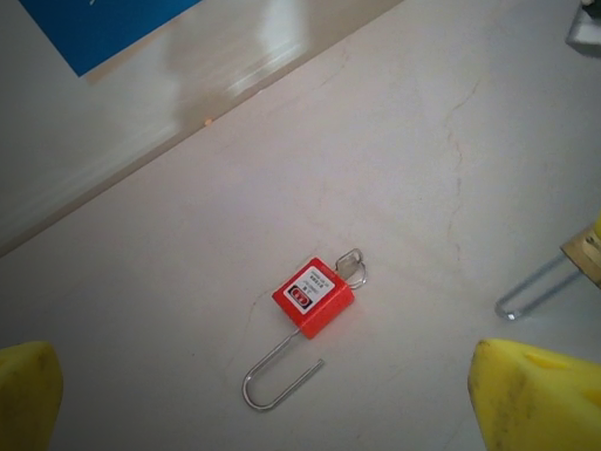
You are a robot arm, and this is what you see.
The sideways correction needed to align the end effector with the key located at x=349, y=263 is 3 inches right.
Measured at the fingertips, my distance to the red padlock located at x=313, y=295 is 9 inches.
